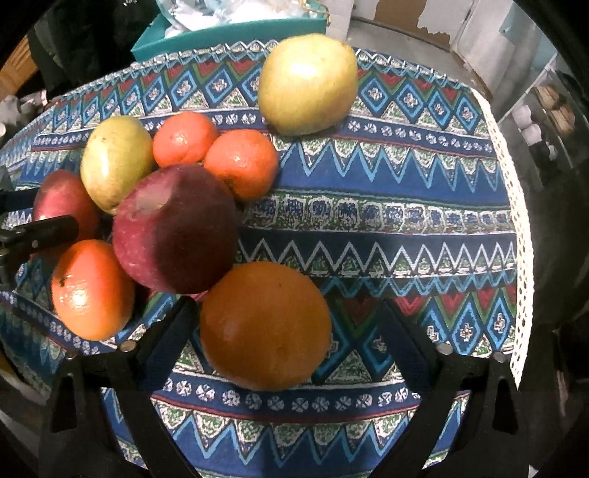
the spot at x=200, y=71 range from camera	16.7 cm.
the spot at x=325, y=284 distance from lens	13.8 cm.
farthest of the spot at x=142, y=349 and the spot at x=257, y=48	The spot at x=257, y=48.
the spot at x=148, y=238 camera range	8.0 cm.
